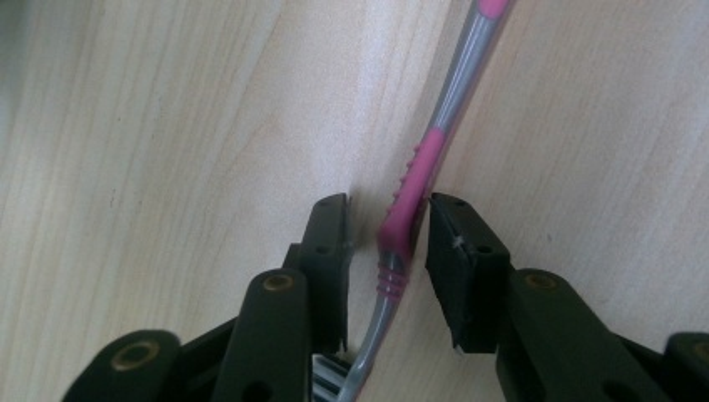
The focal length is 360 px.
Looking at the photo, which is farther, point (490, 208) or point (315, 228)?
point (490, 208)

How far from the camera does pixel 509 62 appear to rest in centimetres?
10.5

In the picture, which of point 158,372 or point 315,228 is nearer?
point 158,372

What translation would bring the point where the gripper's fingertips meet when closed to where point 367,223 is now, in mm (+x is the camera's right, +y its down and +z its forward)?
(-6, 0, 4)

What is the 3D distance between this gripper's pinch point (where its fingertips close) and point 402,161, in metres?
0.020

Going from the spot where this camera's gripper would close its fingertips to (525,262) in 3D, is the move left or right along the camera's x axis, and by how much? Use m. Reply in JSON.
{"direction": "right", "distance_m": 0.043}

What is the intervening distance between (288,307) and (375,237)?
58mm

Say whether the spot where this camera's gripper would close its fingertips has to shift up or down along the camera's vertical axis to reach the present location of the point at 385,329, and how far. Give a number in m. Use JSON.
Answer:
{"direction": "down", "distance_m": 0.034}

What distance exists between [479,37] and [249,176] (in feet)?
0.272

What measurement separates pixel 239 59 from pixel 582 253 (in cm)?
12.3

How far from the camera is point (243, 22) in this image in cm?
11.6

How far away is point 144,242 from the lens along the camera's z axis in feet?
0.426

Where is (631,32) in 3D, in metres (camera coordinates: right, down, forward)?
(0.077, -0.047, 0.100)

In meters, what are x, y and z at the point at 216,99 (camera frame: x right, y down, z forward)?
(-0.046, -0.034, 0.120)

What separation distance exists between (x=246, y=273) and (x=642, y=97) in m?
0.133

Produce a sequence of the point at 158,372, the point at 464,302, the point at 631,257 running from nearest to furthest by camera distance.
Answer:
1. the point at 158,372
2. the point at 464,302
3. the point at 631,257

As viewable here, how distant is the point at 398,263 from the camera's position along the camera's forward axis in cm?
9.9

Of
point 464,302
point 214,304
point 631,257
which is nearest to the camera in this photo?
point 464,302

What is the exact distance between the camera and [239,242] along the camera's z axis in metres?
0.125

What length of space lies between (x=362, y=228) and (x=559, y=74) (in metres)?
0.074

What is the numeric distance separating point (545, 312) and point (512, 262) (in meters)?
0.054

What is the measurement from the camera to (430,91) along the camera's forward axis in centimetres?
11.0

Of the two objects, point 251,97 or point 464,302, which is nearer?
point 464,302

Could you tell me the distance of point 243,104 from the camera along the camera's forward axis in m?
0.119

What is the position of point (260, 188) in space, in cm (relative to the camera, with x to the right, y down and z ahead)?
(-3.2, -0.4, 12.1)

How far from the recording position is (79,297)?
0.447ft

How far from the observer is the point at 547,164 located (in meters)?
0.107
